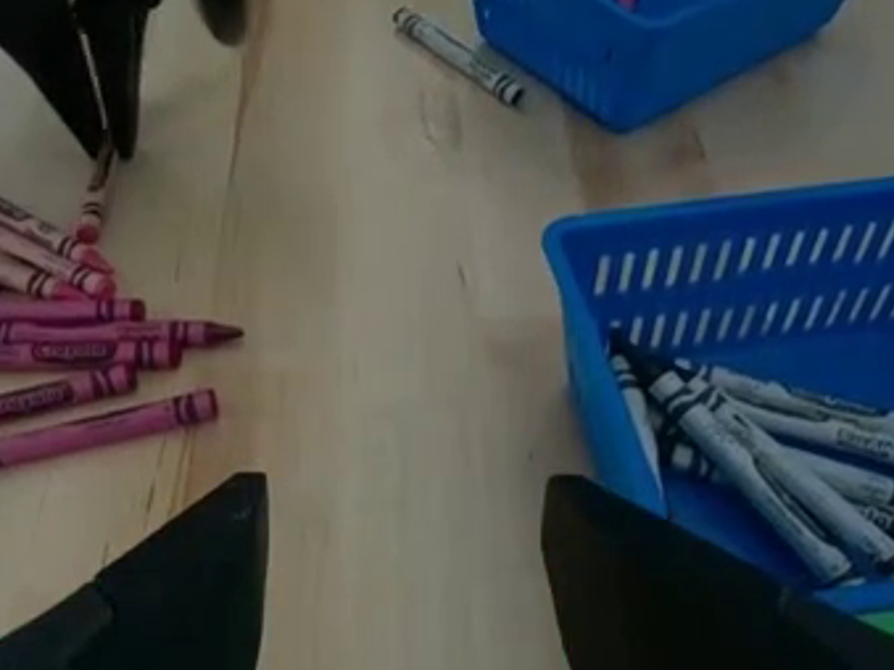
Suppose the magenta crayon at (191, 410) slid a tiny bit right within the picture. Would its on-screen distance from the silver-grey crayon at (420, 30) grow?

no

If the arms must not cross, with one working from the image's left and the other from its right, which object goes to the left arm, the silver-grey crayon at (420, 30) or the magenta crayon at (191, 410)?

the magenta crayon

